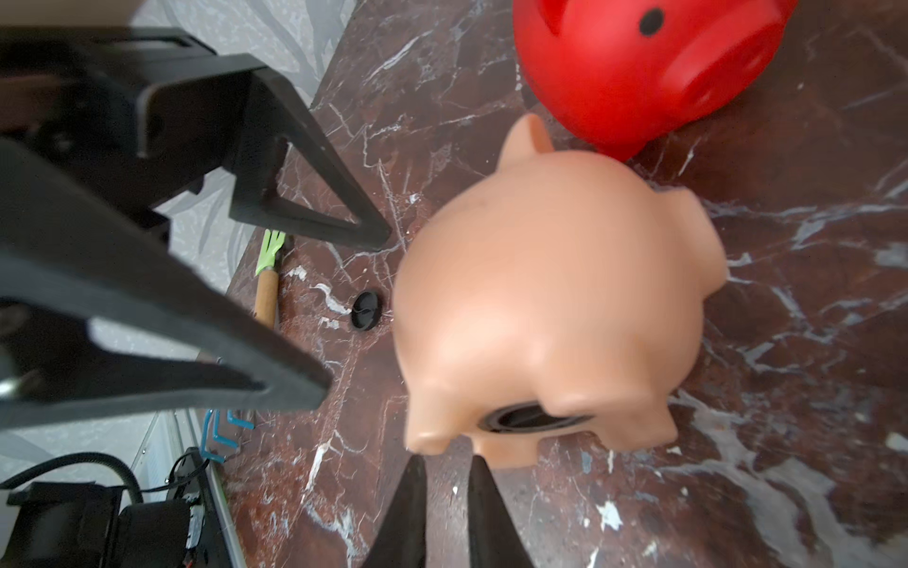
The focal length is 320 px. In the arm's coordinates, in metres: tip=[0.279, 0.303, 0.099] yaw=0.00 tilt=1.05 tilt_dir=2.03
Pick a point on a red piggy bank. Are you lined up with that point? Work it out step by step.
Red piggy bank: at (629, 74)
Spot straight below the gripper: (555, 458)
Error right in the image: about 0.072 m
Error up in the image: about 0.126 m
Image right, in the arm's axes = (cos(yaw), sin(yaw)) = (cos(0.00), sin(0.00)) = (1.000, 0.000)
Image up, in the arm's axes = (-sin(yaw), cos(yaw)) = (0.000, 1.000)
Move = error right * image right + error up * image up = 0.072 * (1.000, 0.000) + 0.126 * (0.000, 1.000) = (0.072, 0.126) m
Target = tip + move = (0.279, 0.303) + (0.072, 0.126) = (0.351, 0.429) m
Length of the move = sqrt(0.072^2 + 0.126^2) = 0.145 m
Lined up (within 0.02 m)? 0.145 >= 0.02, so no
